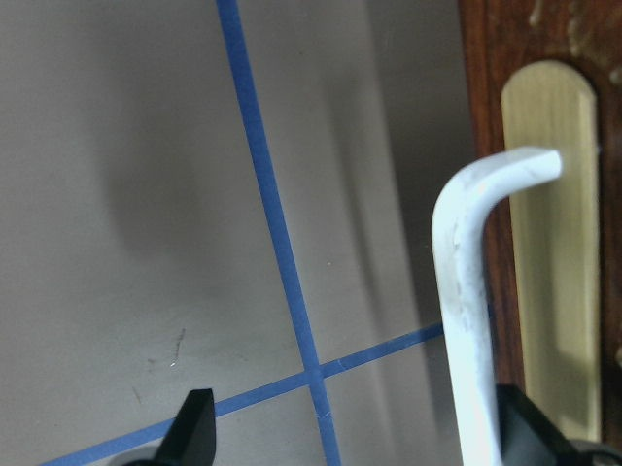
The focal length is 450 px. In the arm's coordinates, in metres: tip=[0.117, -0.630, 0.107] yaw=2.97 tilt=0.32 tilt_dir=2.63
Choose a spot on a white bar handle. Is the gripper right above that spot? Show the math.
White bar handle: pixel (491, 179)
Where the gripper would land: (278, 293)
Offset right in the picture ≈ 0.029 m
Offset up in the picture ≈ 0.078 m
Picture right, in the arm's axes = (cos(yaw), sin(yaw)) = (cos(2.97), sin(2.97)) = (-0.985, 0.171)
Picture up, in the arm's axes = (-sin(yaw), cos(yaw)) = (-0.171, -0.985)
Move = offset right × picture right + offset up × picture up = 0.029 × (-0.985, 0.171) + 0.078 × (-0.171, -0.985) = (-0.042, -0.072) m
Goal = tip + move = (0.117, -0.630) + (-0.042, -0.072) = (0.075, -0.702) m
Distance to move = √((-0.042)² + (-0.072)²) = 0.083 m
Lined up (within 0.02 m)? 0.083 ≥ 0.02, so no
